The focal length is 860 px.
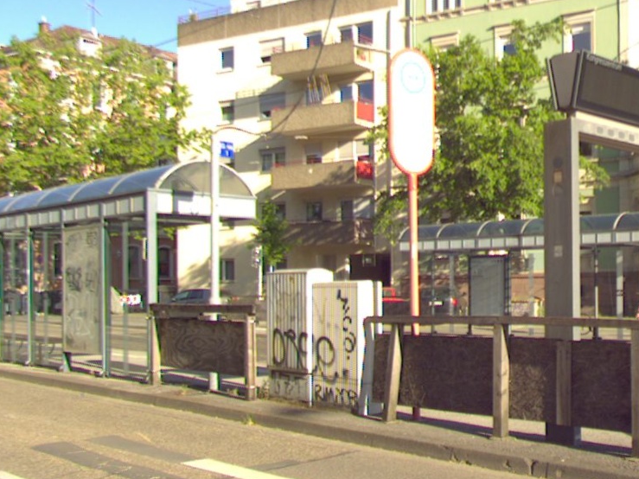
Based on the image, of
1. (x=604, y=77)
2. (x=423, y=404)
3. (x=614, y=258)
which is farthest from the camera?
(x=614, y=258)

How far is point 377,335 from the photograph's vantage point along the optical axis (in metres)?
8.87

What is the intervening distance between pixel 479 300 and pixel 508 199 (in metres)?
11.3

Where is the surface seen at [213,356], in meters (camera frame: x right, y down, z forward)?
(-1.23, 1.39, 10.87)

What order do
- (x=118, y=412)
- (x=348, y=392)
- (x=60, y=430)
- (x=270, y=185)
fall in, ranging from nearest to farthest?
(x=348, y=392), (x=60, y=430), (x=118, y=412), (x=270, y=185)

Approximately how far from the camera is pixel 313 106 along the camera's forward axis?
4282 cm

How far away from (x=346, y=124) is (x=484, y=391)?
34565mm

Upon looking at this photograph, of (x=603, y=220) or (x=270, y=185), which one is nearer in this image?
(x=603, y=220)

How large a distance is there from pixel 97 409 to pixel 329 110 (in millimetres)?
32148

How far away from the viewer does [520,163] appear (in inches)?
1153

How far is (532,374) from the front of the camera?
696 centimetres

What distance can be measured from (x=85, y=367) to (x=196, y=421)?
21.2ft

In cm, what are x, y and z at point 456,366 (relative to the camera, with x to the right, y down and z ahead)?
(123, 111, 766)

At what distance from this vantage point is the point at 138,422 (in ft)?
31.8

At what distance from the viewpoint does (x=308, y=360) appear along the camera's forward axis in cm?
935

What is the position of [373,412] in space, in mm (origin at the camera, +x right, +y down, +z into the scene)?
(563, 1721, 8843)

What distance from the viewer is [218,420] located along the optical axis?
960cm

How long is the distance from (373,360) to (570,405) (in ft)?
8.66

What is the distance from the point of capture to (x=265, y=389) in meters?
11.6

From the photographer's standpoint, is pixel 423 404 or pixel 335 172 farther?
pixel 335 172

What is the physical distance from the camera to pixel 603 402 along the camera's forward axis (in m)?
6.37

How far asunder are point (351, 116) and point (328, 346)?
32675 mm

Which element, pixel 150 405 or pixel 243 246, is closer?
pixel 150 405
